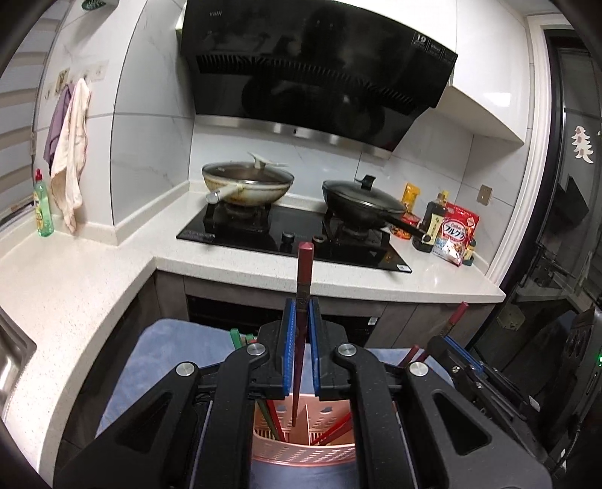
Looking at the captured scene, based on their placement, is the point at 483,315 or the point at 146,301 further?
the point at 483,315

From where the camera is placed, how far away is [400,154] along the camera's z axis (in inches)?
39.75

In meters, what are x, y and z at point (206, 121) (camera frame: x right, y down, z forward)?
(-0.411, -0.530, 0.840)

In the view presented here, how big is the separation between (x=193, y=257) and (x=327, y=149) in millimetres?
751

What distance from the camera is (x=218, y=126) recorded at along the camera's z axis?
0.896m

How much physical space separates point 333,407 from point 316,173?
0.963 metres

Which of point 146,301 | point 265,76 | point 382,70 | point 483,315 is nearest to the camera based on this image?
point 146,301

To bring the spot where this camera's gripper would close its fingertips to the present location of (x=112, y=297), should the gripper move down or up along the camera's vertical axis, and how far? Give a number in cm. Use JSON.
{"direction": "down", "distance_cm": 7.4}

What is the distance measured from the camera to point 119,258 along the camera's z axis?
1.495 feet

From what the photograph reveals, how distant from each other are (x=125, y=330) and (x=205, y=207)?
22.48 inches

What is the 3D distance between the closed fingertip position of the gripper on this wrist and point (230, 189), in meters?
0.465

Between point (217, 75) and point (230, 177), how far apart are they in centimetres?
44.0

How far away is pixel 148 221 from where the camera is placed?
2.154 ft

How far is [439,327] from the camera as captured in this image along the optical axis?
2.432 feet

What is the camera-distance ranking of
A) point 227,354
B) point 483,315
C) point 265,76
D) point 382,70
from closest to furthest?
1. point 227,354
2. point 382,70
3. point 265,76
4. point 483,315

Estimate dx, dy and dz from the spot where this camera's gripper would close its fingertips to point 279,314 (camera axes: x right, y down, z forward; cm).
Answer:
(-6.2, 16.4, 50.5)

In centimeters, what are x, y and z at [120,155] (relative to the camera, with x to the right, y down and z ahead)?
(-47.8, -23.3, 43.8)

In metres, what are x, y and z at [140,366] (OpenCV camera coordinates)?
(-0.289, 0.220, 0.296)

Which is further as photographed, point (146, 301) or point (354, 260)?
point (354, 260)

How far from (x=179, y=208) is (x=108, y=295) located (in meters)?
0.520

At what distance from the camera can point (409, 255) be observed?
85.5 centimetres

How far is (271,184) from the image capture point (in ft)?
2.240

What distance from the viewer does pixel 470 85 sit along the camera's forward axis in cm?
50.4

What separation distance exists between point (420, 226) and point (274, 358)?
1022 millimetres

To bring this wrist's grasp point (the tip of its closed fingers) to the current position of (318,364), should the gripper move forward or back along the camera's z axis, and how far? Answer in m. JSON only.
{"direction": "back", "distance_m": 0.056}

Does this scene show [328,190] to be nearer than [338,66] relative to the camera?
No

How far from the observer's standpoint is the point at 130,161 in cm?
49.3
